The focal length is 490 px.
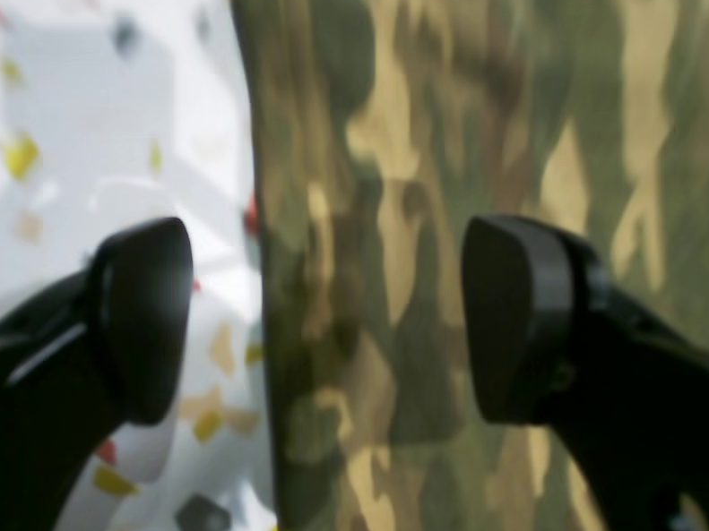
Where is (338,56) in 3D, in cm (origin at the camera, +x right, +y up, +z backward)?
(-0.5, 5.7, -13.5)

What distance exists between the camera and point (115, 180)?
13.1 centimetres

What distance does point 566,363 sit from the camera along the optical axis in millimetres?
77

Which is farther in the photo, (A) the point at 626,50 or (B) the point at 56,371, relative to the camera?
(A) the point at 626,50

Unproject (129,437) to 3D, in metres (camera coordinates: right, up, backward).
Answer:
(-0.062, -0.047, -0.130)

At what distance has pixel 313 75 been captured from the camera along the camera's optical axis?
0.444 ft

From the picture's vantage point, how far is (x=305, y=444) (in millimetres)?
134

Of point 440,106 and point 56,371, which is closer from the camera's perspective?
point 56,371

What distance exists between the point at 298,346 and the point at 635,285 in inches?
4.01

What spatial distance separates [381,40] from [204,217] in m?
0.069

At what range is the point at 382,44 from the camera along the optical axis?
0.449ft

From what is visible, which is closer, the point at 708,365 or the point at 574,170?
the point at 708,365

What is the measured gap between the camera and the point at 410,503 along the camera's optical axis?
13.8cm

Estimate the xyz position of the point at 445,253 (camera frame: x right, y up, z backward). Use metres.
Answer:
(0.025, 0.003, -0.139)

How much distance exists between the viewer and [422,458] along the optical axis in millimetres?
139

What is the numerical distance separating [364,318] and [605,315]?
2.90 inches

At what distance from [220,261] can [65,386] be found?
6.7 centimetres

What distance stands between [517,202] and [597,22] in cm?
5.7

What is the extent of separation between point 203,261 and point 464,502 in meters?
0.102

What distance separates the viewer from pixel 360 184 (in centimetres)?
13.6

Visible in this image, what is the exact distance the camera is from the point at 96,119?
0.131 metres
